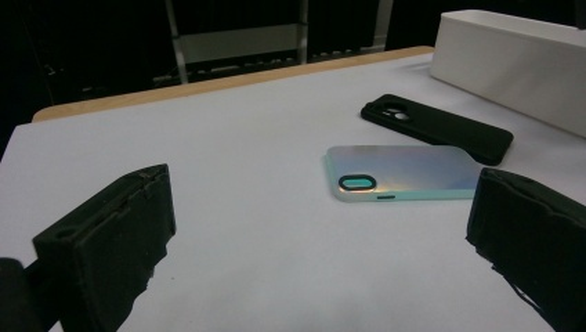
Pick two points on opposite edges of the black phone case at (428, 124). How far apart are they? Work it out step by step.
True size ≈ 16.1 cm
Edges: (366, 104), (505, 150)
Size in pixels = √((505 − 366)² + (150 − 104)²) = 146 px
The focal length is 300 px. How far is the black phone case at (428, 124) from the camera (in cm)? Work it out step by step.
Distance from the camera = focal length × true size / size in pixels = 300 × 16.1 / 146 = 33.1 cm
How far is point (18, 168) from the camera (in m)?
0.289
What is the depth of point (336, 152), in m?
0.304
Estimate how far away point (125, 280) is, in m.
0.067
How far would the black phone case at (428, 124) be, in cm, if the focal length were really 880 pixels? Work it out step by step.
Distance from the camera = focal length × true size / size in pixels = 880 × 16.1 / 146 = 97.0 cm
